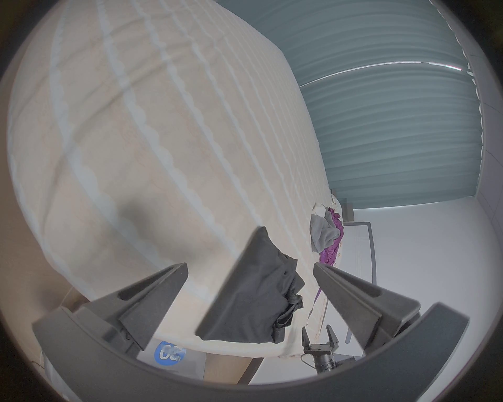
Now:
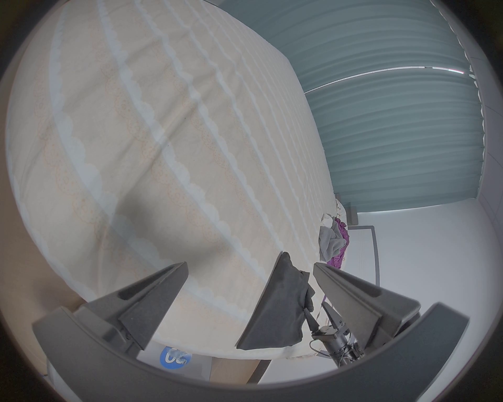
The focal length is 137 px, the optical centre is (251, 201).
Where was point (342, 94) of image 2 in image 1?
[338, 87]
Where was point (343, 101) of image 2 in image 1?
[338, 94]
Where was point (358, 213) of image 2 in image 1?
[354, 210]
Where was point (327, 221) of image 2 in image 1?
[319, 209]
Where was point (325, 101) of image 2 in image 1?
[321, 94]
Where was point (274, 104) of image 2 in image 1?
[257, 81]
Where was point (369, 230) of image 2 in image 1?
[365, 226]
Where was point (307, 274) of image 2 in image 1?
[294, 261]
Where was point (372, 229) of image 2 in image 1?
[368, 225]
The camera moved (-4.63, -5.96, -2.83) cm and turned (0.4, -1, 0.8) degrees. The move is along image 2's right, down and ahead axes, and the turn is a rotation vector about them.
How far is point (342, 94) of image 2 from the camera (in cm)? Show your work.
In image 1: (338, 87)
Lens distortion: too large to triangulate
Estimated depth ≈ 96.2 cm
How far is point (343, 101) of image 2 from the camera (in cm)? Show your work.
In image 1: (338, 94)
Lens distortion: too large to triangulate
Estimated depth ≈ 100.2 cm
